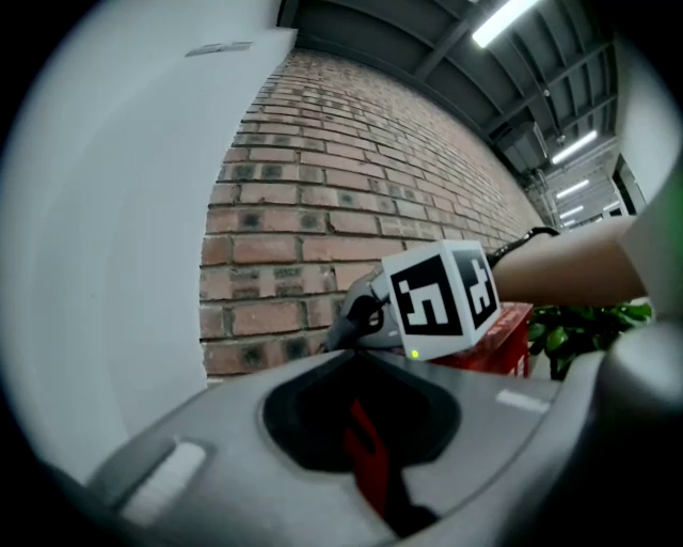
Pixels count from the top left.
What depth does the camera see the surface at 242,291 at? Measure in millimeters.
~234 millimeters
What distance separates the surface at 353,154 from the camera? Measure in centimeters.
~39.4 centimeters
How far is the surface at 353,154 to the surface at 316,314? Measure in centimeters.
~42.8 centimeters
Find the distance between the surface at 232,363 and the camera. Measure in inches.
~8.0 inches
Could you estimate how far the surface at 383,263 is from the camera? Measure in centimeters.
~13.4 centimeters
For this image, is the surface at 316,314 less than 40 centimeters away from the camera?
yep
